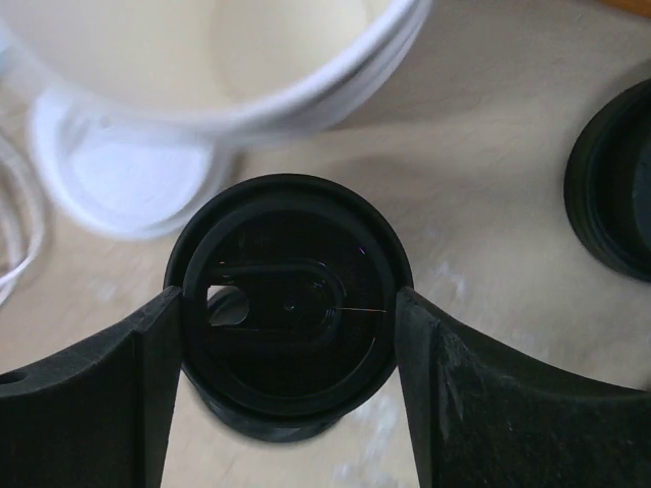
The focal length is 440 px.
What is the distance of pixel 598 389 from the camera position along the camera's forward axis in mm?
69

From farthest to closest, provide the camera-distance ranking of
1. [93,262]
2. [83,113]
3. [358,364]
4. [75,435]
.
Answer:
[93,262]
[83,113]
[358,364]
[75,435]

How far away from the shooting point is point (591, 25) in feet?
0.627

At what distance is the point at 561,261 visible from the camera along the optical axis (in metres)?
0.206

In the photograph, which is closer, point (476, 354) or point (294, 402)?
point (476, 354)

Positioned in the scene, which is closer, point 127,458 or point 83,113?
point 127,458

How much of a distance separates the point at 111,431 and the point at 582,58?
8.61 inches

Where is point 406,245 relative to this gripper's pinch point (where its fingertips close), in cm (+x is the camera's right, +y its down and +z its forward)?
(5.0, -1.7, 6.2)

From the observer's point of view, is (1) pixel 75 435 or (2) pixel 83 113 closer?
(1) pixel 75 435

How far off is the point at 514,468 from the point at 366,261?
0.082m

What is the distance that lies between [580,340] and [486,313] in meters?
0.044

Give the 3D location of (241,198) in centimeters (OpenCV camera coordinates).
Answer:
(-2.9, -1.5, 15.0)

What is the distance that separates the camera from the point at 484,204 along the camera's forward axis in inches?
8.09

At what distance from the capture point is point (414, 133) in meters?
0.204

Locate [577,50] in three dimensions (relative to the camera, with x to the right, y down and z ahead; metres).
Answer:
(0.105, -0.081, 0.193)

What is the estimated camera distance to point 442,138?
0.666 feet

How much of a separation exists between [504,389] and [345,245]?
79 mm

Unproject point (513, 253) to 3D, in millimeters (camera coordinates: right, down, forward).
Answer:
(85, 4, 207)

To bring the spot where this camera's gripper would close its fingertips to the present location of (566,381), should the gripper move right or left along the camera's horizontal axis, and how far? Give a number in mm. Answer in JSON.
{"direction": "right", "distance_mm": 51}

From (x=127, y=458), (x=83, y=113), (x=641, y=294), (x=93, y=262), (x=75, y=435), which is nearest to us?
(x=75, y=435)

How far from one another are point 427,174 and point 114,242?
161 millimetres

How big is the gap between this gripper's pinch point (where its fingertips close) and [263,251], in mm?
18

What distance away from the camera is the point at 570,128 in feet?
0.648

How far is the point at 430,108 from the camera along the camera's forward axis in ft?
0.661

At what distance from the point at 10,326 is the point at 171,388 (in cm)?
17.4

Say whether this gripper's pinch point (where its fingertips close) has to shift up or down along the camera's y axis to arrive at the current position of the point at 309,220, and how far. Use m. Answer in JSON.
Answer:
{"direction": "up", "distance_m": 0.026}

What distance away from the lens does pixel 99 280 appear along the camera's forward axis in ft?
0.750
